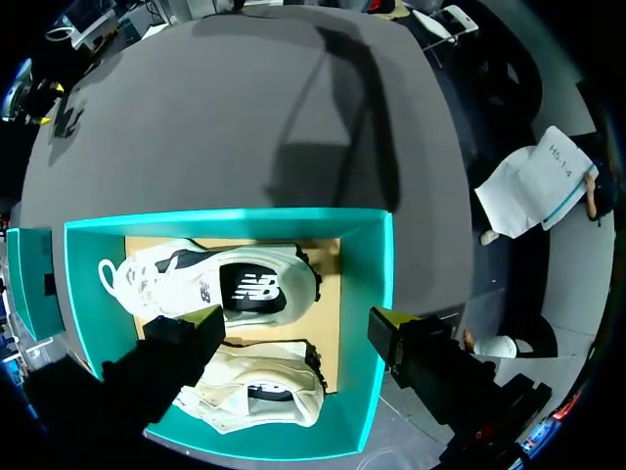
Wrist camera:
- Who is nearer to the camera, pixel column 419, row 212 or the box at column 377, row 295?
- the box at column 377, row 295
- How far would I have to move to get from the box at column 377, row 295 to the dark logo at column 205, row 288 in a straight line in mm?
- 153 millimetres
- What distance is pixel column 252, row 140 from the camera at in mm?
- 286 millimetres
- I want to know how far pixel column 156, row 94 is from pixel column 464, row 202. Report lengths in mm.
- 664 millimetres
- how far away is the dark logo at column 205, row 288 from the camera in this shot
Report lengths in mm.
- 172 millimetres
